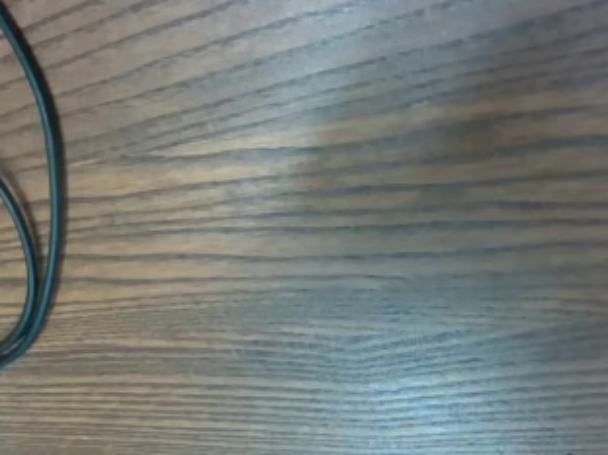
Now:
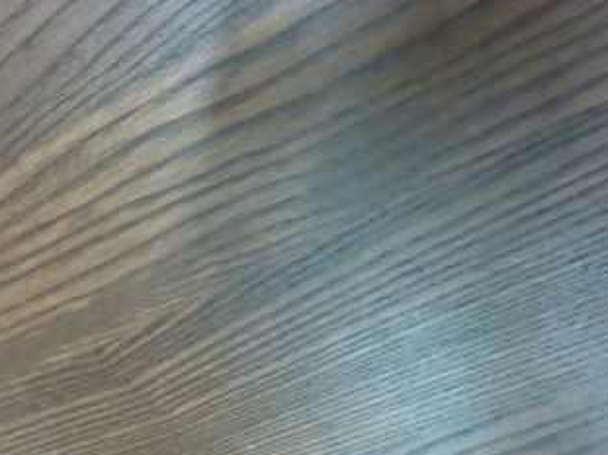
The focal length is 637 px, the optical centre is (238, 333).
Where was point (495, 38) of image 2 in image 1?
out of view
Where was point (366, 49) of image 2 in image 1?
out of view
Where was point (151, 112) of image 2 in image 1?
[601, 118]
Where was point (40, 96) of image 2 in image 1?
[484, 52]
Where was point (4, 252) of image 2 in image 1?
[319, 199]
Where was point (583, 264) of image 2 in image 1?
out of view
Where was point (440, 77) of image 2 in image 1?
out of view
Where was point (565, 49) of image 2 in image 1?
out of view
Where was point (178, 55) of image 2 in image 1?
out of view
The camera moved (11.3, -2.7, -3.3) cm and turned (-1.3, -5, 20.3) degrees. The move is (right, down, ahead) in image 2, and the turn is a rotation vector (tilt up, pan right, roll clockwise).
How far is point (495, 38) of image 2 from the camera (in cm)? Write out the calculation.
Same point in image 1: out of view, so can't triangulate
Estimated depth ~ 16.5 cm
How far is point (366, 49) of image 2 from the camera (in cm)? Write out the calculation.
Same point in image 1: out of view, so can't triangulate
Estimated depth ~ 17.3 cm
